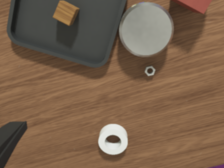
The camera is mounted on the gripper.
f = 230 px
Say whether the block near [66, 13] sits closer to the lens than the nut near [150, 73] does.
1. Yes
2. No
1.
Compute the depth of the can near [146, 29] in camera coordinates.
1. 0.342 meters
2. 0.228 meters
1.
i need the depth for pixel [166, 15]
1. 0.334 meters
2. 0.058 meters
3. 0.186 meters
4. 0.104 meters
1.
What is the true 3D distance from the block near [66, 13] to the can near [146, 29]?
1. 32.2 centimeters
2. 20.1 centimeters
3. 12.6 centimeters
3.
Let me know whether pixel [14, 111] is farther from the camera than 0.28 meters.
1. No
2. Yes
2.
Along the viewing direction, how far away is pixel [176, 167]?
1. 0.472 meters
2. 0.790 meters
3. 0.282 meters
1.
